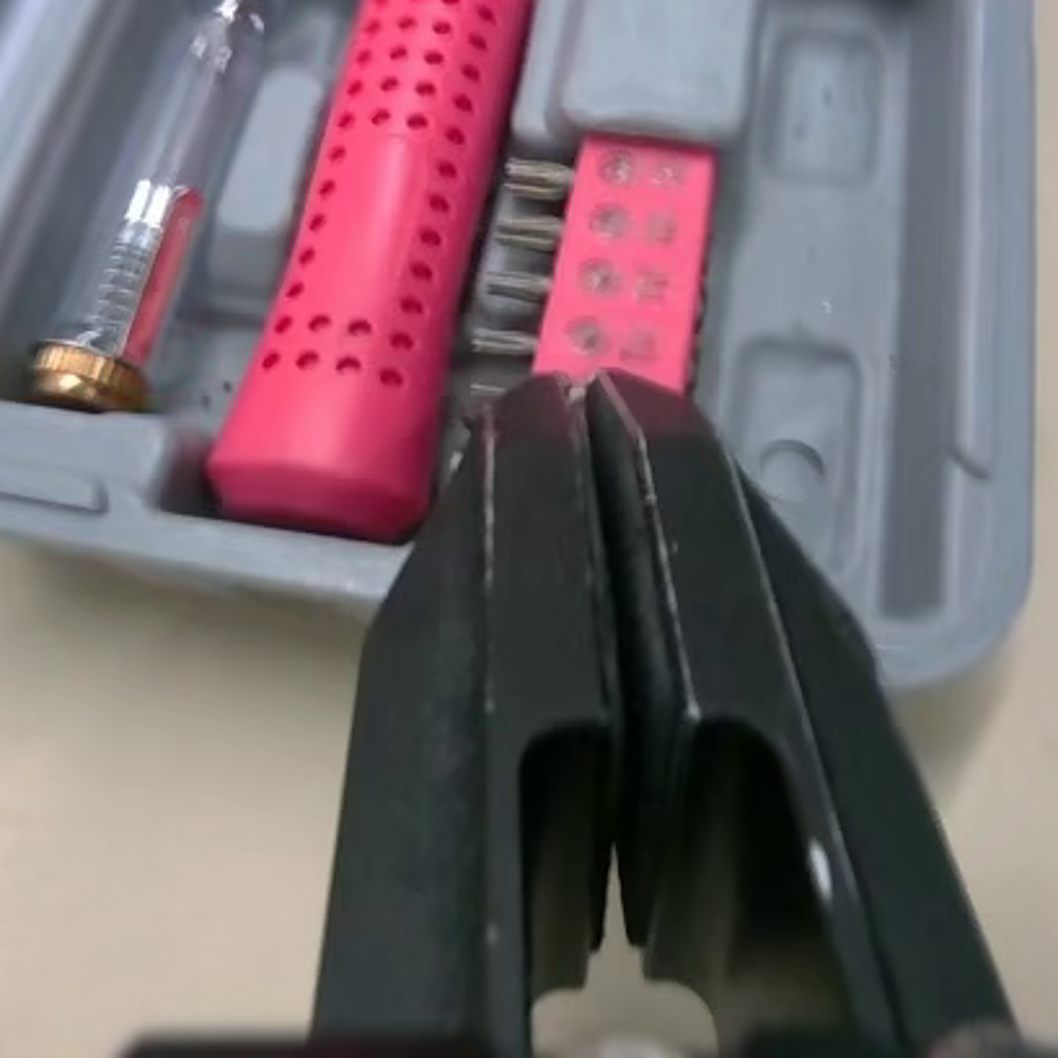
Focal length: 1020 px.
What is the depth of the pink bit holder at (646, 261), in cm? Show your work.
Real size ≈ 1.7 cm
Edges: (556, 248), (704, 271)
Size in the image = √((704 - 556)² + (271 - 248)²) = 150 px
Depth = focal length × real size / size in the image = 1020 × 1.7 / 150 = 11.6 cm
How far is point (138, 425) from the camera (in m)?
0.10
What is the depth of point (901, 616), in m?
0.10
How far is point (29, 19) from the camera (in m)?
0.13
